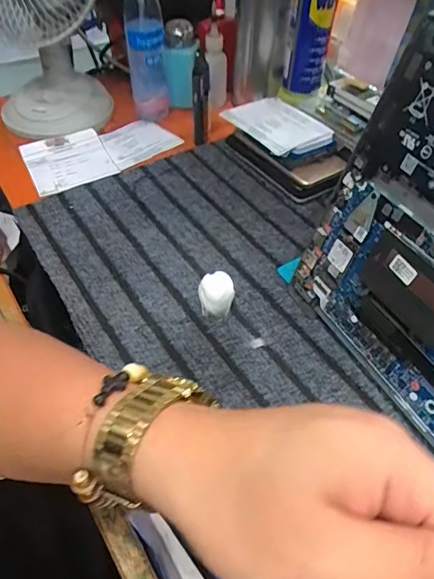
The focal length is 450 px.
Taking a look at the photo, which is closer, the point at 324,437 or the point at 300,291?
the point at 324,437

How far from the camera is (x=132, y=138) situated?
0.631 meters

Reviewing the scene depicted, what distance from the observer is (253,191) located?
0.556m

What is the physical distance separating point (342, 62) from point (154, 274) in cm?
36.2

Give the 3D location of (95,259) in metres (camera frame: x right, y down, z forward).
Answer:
(-0.125, -0.030, 0.463)

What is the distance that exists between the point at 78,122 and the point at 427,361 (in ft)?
1.813

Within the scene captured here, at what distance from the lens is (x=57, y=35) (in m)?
0.560

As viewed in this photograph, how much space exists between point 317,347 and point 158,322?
0.145 m

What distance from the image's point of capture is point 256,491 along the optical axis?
15.4 cm

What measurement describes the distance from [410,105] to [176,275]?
247 mm

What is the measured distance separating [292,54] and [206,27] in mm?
134

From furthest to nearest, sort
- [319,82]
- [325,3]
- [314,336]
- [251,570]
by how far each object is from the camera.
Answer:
[319,82] → [325,3] → [314,336] → [251,570]

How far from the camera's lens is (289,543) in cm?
14.6

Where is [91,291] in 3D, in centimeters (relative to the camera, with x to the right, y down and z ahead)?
(-12.1, 0.2, 43.5)

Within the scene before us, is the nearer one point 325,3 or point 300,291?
point 300,291

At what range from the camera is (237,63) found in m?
0.654

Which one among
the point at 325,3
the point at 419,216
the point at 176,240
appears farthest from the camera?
the point at 325,3

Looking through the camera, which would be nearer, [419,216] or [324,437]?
[324,437]

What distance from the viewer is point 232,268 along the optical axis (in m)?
0.455

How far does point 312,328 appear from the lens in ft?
1.328

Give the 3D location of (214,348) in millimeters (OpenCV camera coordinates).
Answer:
(-2, 52, 390)

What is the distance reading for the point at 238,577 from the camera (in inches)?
6.01

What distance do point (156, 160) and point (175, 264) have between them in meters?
0.201
